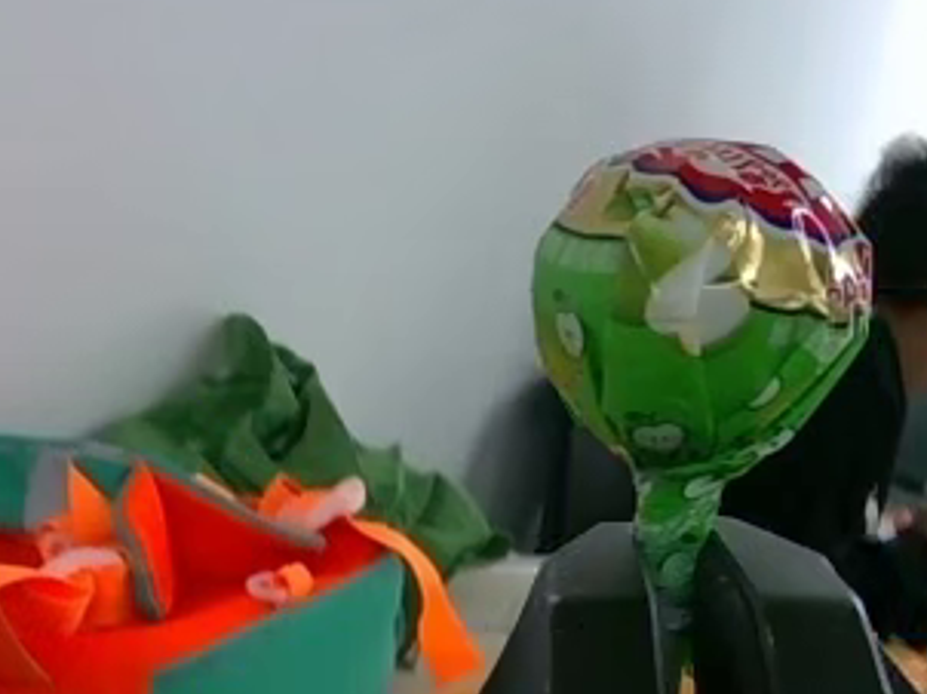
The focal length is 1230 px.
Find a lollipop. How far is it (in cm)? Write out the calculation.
Location: (701, 277)
Opposite edges: (540, 243), (796, 428)
Size in pixels = sqrt((796 - 540)^2 + (428 - 243)^2) = 316 px
Actual size ≈ 2.5 cm
Distance from the camera = focal length * actual size / size in pixels = 1230 * 2.5 / 316 = 9.7 cm
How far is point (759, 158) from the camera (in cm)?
9.6
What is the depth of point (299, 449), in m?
0.74
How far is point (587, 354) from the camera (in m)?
0.09
